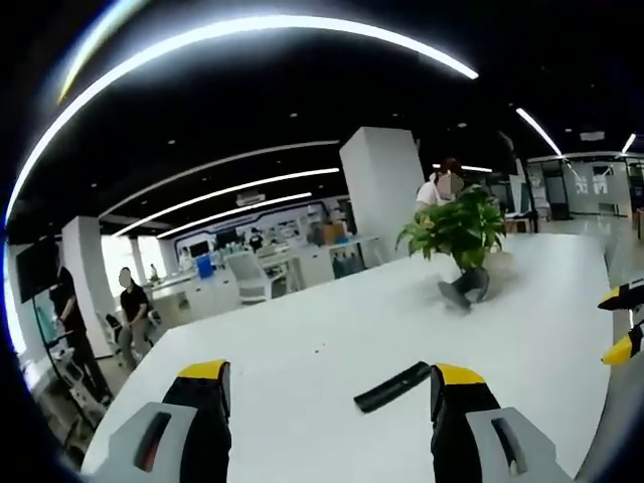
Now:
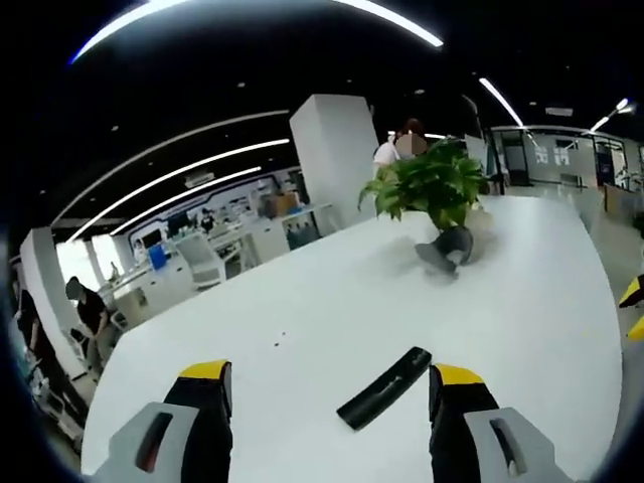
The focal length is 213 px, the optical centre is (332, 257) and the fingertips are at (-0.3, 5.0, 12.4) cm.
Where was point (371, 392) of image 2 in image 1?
[382, 389]
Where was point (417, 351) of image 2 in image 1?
[422, 365]
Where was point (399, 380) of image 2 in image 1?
[405, 384]
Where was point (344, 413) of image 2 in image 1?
[359, 400]
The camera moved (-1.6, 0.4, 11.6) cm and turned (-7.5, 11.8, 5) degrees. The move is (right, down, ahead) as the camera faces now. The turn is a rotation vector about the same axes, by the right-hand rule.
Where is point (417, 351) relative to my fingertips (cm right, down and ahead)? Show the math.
Match in image 1: (422, 365)
Lens distortion: too large to triangulate
Estimated depth ≈ 26.8 cm
Right of the camera ≈ 12.1 cm
Down from the camera ≈ 13.5 cm
Offset = (right, down, depth) - fingertips = (12.1, 13.5, 26.8) - (-0.3, 5.0, 12.4) = (12.4, 8.5, 14.4) cm
If I closed now, would that point be between the fingertips? no
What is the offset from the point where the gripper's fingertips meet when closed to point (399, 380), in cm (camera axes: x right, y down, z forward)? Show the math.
Match in image 1: (405, 384)
Lens distortion: too large to triangulate
Estimated depth ≈ 23.6 cm
Right of the camera ≈ 8.8 cm
Down from the camera ≈ 16.1 cm
Offset = (right, down, depth) - fingertips = (8.8, 16.1, 23.6) - (-0.3, 5.0, 12.4) = (9.1, 11.1, 11.2) cm
If I closed now, would that point be between the fingertips? no
